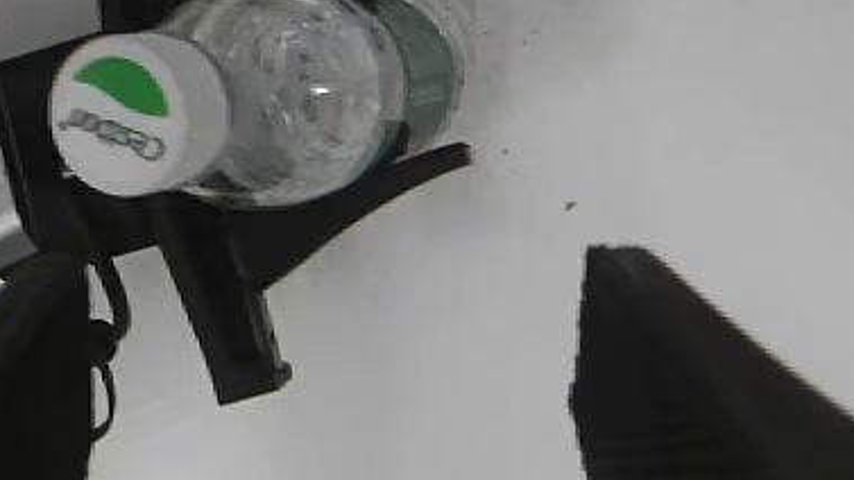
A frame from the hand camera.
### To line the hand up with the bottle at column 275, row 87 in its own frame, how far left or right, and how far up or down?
12 mm to the left, 29 mm down

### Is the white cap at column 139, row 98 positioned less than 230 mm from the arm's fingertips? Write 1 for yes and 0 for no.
1

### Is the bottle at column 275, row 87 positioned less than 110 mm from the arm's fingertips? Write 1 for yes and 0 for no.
0

